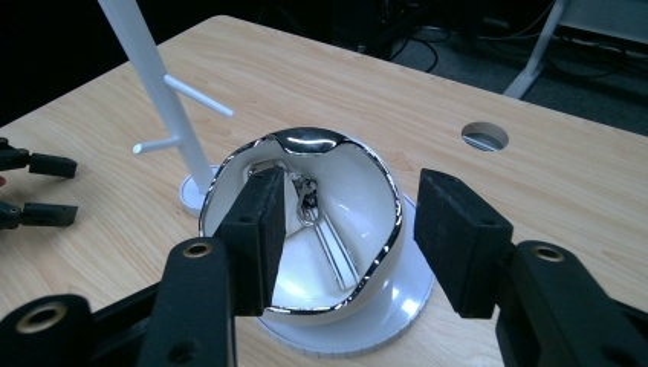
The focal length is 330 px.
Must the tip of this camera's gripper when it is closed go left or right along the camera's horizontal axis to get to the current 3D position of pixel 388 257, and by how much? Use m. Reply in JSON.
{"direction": "right", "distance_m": 0.029}

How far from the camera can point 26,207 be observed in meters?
0.30

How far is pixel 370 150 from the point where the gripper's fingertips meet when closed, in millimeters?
111

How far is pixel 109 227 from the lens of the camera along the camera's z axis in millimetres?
330

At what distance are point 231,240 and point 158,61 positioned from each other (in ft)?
0.69

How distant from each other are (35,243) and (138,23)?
0.26 m

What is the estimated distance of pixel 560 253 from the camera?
6.6cm

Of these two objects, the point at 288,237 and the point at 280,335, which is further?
the point at 288,237

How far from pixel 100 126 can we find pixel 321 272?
1.249 feet

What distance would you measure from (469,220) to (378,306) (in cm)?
18.9

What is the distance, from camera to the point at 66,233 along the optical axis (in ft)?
1.08

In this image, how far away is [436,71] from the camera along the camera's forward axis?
1537 millimetres

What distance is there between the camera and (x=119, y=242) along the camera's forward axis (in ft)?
1.04

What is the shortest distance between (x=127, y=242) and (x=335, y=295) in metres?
0.21

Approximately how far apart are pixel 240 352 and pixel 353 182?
151 mm

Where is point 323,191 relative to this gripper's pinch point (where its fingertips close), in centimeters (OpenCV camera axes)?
(-0.9, 0.1, 16.5)

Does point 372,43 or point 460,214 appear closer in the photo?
point 460,214

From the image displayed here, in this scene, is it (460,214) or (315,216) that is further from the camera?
(315,216)

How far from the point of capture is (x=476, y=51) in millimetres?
1622

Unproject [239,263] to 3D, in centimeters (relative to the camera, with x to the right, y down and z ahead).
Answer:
(-1.9, 1.8, 7.4)

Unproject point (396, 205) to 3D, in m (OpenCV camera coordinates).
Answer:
(0.044, 0.014, 0.202)

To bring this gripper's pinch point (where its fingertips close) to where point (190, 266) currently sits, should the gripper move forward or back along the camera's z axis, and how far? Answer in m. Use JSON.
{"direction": "back", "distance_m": 0.050}

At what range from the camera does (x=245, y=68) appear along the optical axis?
0.50 m

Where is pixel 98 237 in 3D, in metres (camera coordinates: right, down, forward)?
(-0.220, 0.053, 0.323)

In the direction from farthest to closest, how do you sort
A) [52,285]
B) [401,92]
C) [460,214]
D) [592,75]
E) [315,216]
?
[592,75], [401,92], [52,285], [315,216], [460,214]

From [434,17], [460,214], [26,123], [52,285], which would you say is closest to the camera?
[460,214]

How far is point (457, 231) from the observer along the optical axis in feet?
0.26
